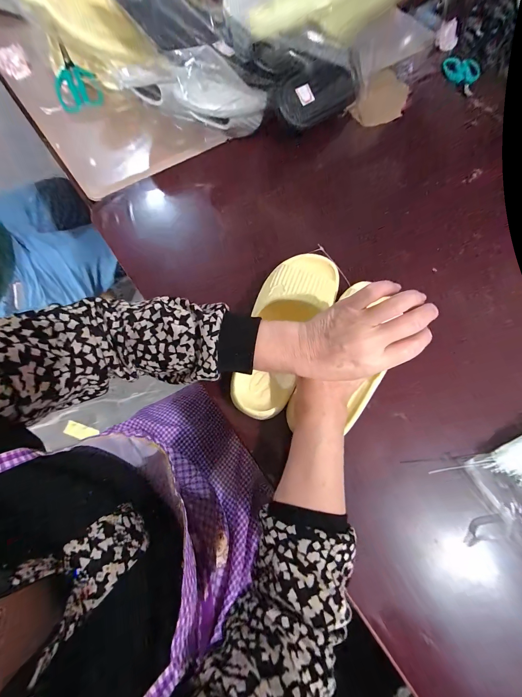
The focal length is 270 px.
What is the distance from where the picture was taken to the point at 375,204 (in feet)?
2.17

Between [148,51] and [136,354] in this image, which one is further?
[148,51]

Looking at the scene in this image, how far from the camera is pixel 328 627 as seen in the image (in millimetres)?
225

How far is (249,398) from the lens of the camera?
342mm

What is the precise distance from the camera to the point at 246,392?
13.50 inches

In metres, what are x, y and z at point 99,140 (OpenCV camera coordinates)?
(-0.336, -0.432, 0.558)

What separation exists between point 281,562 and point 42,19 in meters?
0.96

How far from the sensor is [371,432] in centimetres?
53.8

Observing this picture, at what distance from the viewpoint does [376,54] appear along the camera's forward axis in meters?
0.69

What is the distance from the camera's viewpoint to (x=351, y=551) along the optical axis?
25.8cm

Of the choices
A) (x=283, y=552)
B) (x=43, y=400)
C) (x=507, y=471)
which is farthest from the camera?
(x=507, y=471)

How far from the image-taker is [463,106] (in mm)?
613

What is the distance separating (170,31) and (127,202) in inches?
11.50

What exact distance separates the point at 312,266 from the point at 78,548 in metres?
0.40

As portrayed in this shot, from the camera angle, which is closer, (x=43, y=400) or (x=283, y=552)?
(x=43, y=400)

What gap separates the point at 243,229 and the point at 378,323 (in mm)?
496

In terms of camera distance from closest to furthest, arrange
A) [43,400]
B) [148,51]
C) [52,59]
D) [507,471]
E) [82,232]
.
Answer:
1. [43,400]
2. [507,471]
3. [148,51]
4. [52,59]
5. [82,232]

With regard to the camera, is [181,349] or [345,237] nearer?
[181,349]

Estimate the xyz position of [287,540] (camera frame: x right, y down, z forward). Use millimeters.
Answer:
(25, 180, 252)

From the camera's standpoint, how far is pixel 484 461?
0.33 meters

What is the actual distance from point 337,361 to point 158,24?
0.65 metres

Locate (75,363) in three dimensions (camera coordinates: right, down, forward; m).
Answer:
(-0.163, 0.013, 0.236)

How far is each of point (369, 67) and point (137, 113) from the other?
2.047 ft
